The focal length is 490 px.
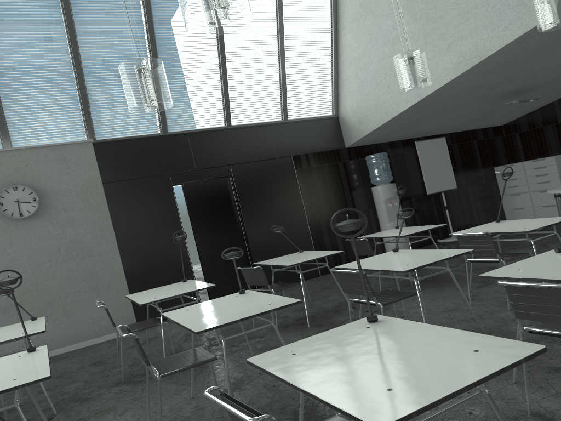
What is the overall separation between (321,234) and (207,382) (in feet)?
14.2

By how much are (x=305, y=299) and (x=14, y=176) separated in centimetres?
376

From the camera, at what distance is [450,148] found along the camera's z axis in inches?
369

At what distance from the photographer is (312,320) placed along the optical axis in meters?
5.14

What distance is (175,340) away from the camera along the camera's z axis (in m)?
5.43

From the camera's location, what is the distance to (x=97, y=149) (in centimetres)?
645

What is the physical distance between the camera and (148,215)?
6.69m

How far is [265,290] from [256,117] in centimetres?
340

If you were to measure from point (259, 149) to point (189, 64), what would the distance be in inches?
63.6

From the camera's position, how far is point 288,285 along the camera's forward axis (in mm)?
5090

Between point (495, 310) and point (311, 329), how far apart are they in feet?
5.56

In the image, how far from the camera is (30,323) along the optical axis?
169 inches

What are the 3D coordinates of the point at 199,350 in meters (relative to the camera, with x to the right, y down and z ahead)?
(-0.55, 0.94, 3.29)

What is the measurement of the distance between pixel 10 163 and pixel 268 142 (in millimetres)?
3573

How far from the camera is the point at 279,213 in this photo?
759cm

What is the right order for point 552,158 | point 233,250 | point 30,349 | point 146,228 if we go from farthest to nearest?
point 552,158, point 233,250, point 146,228, point 30,349

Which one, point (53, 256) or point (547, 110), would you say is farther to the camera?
point (547, 110)

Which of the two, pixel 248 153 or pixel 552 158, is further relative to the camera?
pixel 552 158

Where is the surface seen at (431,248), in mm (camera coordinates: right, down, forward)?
(2660, 659, 8532)

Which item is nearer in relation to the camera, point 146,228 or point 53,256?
point 53,256

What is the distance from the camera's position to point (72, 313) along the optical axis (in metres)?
5.97

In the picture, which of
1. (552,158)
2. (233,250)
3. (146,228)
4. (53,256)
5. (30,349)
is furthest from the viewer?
(552,158)

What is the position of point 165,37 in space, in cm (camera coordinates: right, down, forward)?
(-156, -236, 660)
